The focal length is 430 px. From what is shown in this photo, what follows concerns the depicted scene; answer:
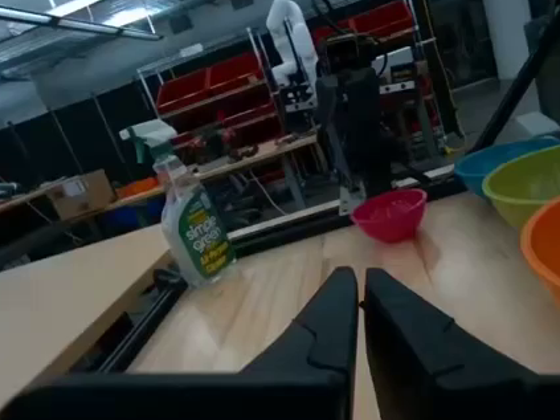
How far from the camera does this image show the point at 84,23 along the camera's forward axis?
495.7 centimetres

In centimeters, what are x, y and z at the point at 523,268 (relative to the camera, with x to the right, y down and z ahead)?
(26.2, 6.3, 43.3)

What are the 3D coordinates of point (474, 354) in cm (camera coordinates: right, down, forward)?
(2.9, 2.2, 6.1)

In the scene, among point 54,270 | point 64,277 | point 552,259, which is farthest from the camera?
point 54,270

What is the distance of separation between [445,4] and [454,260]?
5441 millimetres

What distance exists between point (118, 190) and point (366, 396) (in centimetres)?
320.7

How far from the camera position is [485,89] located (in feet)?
16.553

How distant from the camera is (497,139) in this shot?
708 millimetres

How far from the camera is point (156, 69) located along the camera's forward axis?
501.0 centimetres

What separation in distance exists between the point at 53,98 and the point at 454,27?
4770 mm

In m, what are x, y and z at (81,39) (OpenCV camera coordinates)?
(-2.179, -1.889, 5.018)

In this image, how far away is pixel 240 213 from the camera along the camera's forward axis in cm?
412.4

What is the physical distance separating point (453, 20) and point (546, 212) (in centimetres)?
554.0

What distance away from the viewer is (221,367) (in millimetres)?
477

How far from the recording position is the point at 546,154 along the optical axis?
519 millimetres

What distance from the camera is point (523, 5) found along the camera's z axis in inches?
186.80

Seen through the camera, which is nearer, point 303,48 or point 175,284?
point 175,284

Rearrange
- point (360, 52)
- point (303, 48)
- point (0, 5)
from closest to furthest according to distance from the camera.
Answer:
point (360, 52) → point (303, 48) → point (0, 5)

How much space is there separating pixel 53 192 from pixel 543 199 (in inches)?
124.02

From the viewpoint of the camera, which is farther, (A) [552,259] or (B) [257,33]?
(B) [257,33]

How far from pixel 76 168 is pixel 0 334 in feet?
13.407

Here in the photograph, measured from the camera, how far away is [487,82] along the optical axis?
5069 millimetres

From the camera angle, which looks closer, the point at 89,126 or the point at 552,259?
the point at 552,259
